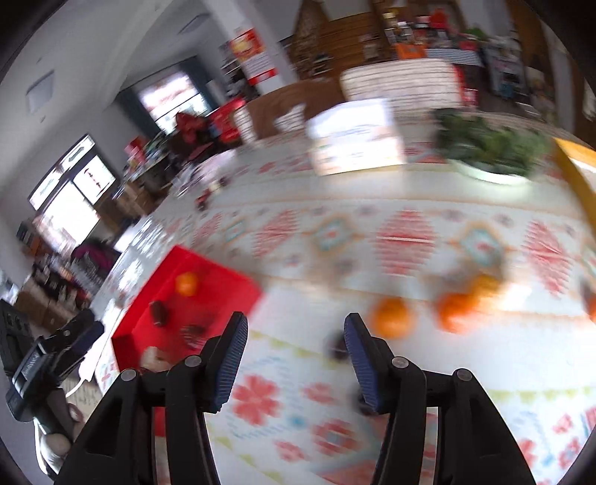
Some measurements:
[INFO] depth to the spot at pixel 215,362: 75 mm.
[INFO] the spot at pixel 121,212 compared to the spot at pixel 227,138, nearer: The spot at pixel 227,138.
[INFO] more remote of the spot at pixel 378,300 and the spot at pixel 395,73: The spot at pixel 395,73.
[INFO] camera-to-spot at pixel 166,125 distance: 4584 mm.
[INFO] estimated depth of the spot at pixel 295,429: 157 mm.
